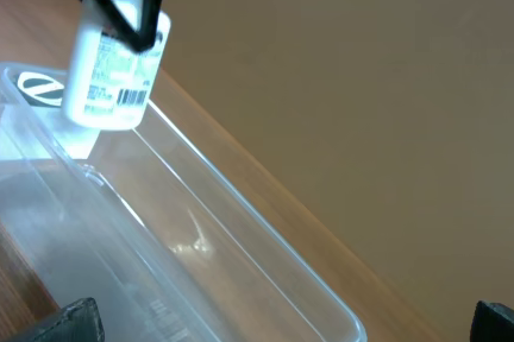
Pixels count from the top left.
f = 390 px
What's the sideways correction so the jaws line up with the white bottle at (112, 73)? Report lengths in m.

Left 0.134 meters

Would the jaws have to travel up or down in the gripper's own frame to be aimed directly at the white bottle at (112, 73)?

Up

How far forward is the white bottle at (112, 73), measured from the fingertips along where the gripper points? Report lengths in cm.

20.9 centimeters

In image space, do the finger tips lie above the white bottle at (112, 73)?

No

